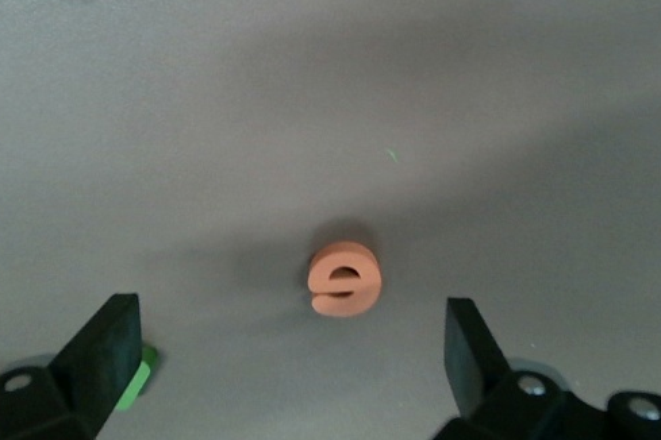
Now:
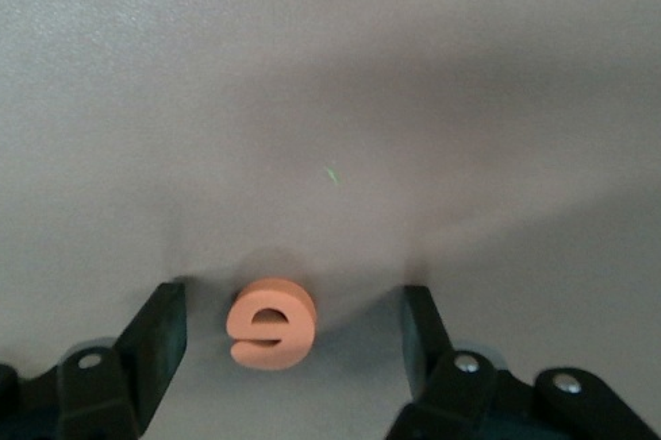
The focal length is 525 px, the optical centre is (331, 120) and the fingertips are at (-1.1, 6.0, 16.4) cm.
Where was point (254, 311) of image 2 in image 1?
[331, 269]
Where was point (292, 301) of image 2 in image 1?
[362, 259]
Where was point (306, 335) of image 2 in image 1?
[374, 285]
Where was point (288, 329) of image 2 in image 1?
[360, 282]
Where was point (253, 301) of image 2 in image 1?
[329, 261]
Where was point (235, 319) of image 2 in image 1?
[315, 277]
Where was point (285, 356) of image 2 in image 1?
[358, 304]
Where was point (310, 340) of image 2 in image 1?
[378, 289]
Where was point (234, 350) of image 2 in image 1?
[314, 302]
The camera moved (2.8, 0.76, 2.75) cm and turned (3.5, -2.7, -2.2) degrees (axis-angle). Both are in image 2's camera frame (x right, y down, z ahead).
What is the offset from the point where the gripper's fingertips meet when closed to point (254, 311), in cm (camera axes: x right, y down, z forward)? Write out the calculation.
Same point in image 1: (331, 269)
Lens distortion: small
Corrected for the turn = (331, 269) rotated by (-3.5, 2.7, 2.2) degrees = (350, 305)
Parallax in x = 350 − 254 = 96 px
Pixels from centre = 350 − 331 = 19 px
Depth = (focal length × move right − pixels from centre × move ahead) / parallax = (525 × 2.8 − 19 × 2.75) / 96 = (1470 − 52.25) / 96 = 1417.75 / 96 = 14.8 cm
Right of the camera = (x − centre x) × depth / focal length = (254 − 331) × 14.8 / 525 = -2.2 cm
Down from the camera = (y − centre y) × depth / focal length = (311 − 120) × 14.8 / 525 = 5.4 cm
Offset = (right, down, depth) − fingertips = (-2.2, 5.4, 14.8) − (-1.1, 6.0, 16.4) = (-1.1, -0.6, -1.6) cm
Between the fingers? yes
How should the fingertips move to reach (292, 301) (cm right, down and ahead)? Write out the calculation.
Same point in image 1: (362, 259)
Lens distortion: small
Corrected for the turn = (362, 259) rotated by (-3.5, 2.7, 2.2) degrees = (382, 296)
Parallax in x = 382 − 292 = 90 px
Pixels from centre = 382 − 331 = 51 px
Depth = (focal length × move right − pixels from centre × move ahead) / parallax = (525 × 2.8 − 51 × 2.75) / 90 = (1470 − 140.25) / 90 = 1329.75 / 90 = 14.8 cm
Right of the camera = (x − centre x) × depth / focal length = (292 − 331) × 14.8 / 525 = -1.1 cm
Down from the camera = (y − centre y) × depth / focal length = (301 − 120) × 14.8 / 525 = 5.1 cm
Offset = (right, down, depth) − fingertips = (-1.1, 5.1, 14.8) − (-1.1, 6.0, 16.4) = (0.0, -0.9, -1.6) cm
Between the fingers? maybe
